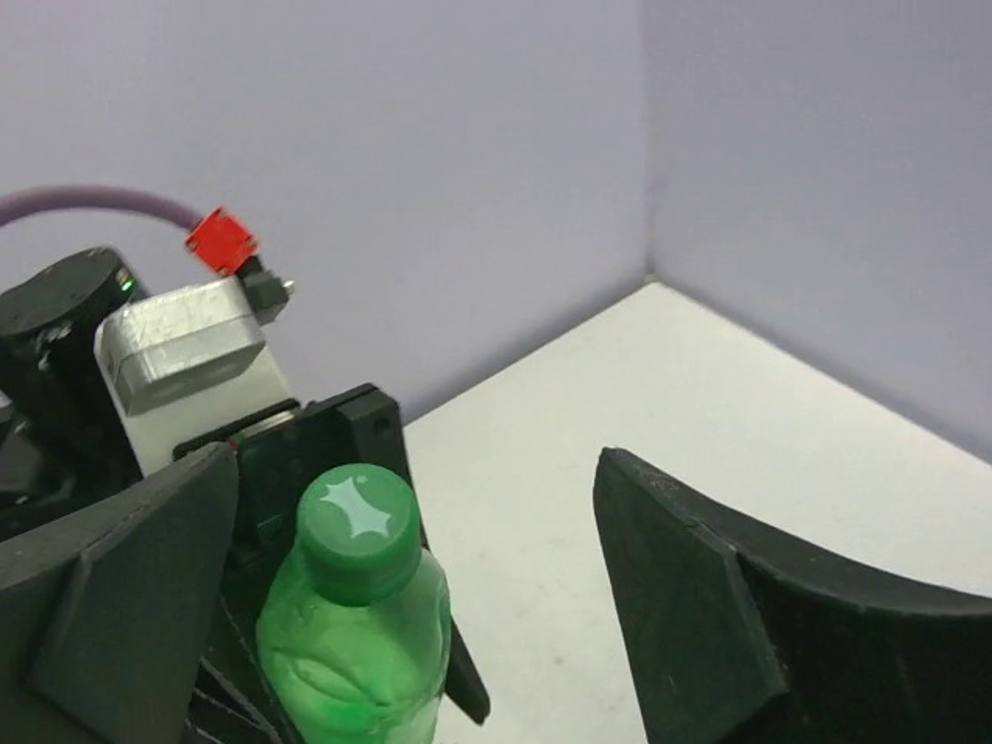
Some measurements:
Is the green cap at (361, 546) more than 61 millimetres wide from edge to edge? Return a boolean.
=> False
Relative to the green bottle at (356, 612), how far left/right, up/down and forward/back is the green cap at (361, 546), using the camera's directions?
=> Right by 2 millimetres, up by 20 millimetres, back by 12 millimetres
